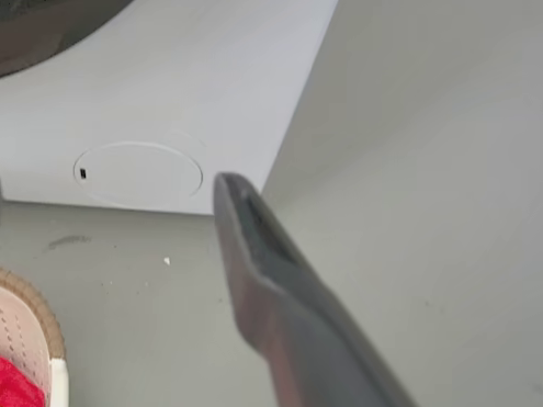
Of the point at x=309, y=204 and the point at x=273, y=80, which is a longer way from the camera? point at x=309, y=204
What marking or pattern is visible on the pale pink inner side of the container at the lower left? Rows of small holes or dots
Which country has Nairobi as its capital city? Kenya
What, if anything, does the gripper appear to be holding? The gripper does not appear to be holding anything.
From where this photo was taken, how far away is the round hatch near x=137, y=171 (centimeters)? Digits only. 49.6
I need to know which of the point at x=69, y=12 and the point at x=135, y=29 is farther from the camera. point at x=135, y=29
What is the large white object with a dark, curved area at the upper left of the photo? It appears to be a front-loading laundry machine, such as a washing machine.
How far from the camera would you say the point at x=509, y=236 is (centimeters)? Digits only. 63.4
